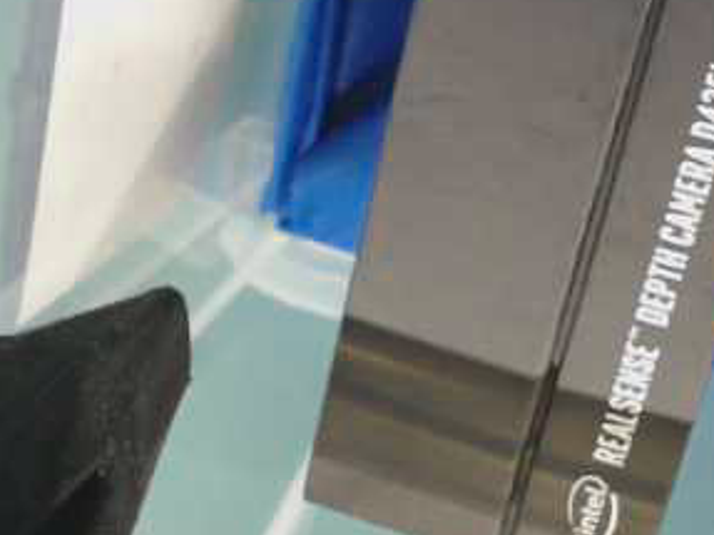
**I'm trying to tell which is farther from the camera, pixel <608, 113> or pixel <177, 65>.**
pixel <177, 65>

**Depth of pixel <643, 51> from the viewer? In cm, please. No need to be exact.**
21

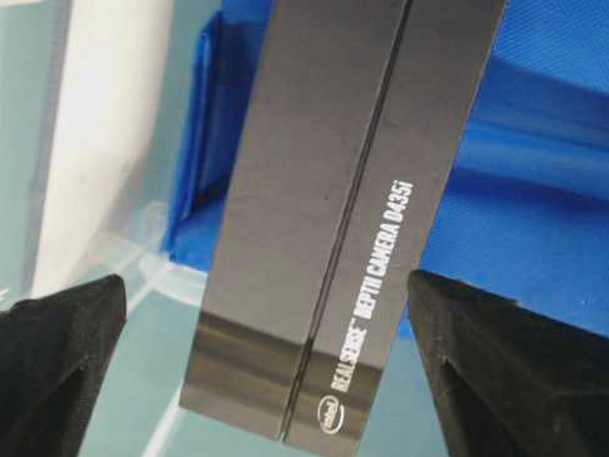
**I'm trying to tell which is farther from the camera, pixel <389, 302> or pixel <156, 359>.**
pixel <156, 359>

**Depth of pixel <25, 113> from the viewer? In cm, please. No need to be exact.**
18

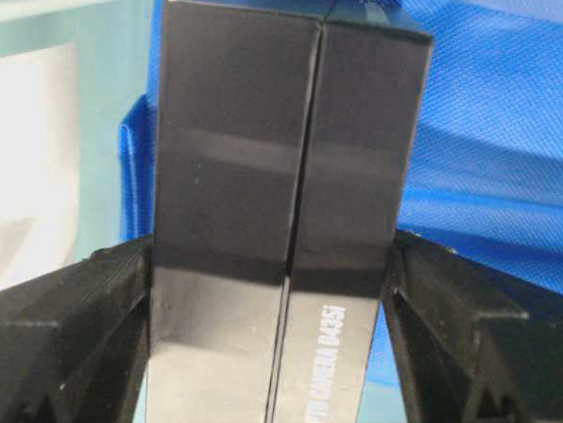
**I'm trying to tell which is farther from the camera, pixel <350, 409> or pixel <552, 402>.**
pixel <350, 409>

**Depth of pixel <518, 368> from the viewer? In cm, please. No need to be exact.**
8

